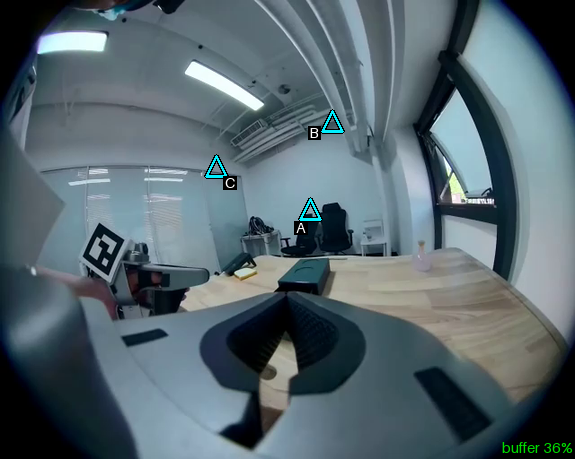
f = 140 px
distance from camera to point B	2.35 m
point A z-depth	2.85 m
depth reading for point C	2.90 m
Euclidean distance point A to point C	2.45 m
